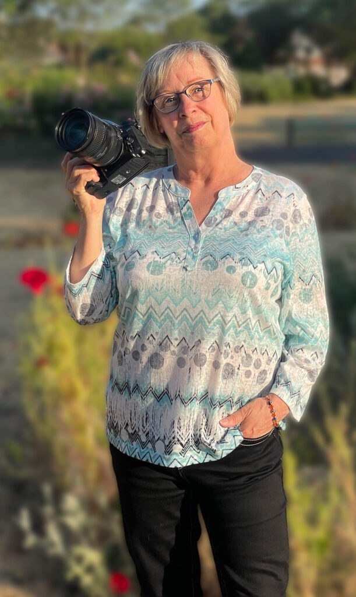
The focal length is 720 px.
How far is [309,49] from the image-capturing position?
2755 centimetres

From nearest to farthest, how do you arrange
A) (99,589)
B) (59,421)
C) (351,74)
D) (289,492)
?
(289,492), (99,589), (59,421), (351,74)

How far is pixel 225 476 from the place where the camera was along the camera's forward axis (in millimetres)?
1598

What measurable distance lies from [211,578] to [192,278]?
1383 mm

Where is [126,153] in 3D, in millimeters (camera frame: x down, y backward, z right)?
(-345, -1721, -122)

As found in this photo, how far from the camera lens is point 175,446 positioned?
1572 millimetres

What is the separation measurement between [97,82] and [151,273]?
1992cm

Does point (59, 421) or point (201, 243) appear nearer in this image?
point (201, 243)

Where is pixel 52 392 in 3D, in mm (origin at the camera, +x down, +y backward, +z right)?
(408, -3137, -543)

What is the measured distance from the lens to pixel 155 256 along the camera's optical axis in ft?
5.19

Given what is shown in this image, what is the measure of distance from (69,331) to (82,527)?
32.4 inches

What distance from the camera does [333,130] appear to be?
2050cm

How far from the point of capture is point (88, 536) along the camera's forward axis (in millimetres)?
2846

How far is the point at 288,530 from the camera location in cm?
223

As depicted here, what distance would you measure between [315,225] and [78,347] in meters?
1.77

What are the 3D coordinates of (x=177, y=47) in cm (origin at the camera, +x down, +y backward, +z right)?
(-55, -159, 0)

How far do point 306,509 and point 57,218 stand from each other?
30.2 feet

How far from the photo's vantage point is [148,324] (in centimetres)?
159

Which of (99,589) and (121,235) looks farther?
(99,589)

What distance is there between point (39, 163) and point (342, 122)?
9689 mm

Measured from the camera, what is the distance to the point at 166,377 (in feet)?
5.20

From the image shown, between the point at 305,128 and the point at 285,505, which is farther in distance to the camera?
the point at 305,128

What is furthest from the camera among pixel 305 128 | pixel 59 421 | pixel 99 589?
pixel 305 128
